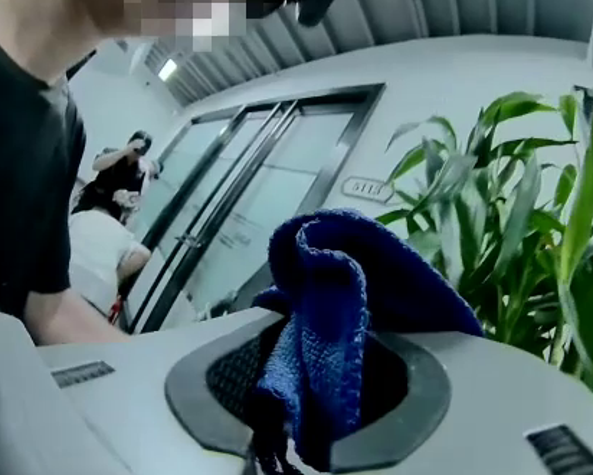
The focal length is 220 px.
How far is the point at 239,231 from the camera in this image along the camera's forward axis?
1.50 meters

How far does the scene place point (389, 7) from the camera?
1098 millimetres

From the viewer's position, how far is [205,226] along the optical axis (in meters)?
1.64

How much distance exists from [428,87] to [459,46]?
1.939ft

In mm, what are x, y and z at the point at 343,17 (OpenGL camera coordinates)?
(418, 2058, -1388)

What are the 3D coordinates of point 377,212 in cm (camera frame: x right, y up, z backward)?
(35.7, 10.3, -91.5)

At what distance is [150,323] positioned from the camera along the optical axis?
1548 mm

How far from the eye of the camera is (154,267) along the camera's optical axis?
1.90 metres

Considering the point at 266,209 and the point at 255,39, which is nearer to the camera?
the point at 266,209

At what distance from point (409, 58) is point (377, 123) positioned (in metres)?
0.80

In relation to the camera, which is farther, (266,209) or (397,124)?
(266,209)

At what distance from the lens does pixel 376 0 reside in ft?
3.56

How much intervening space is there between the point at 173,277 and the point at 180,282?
0.09 meters

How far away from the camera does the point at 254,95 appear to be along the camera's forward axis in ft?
8.18

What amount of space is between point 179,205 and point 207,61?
2.84 metres

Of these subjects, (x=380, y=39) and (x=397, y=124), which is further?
(x=380, y=39)

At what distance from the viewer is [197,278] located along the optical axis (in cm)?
152.9
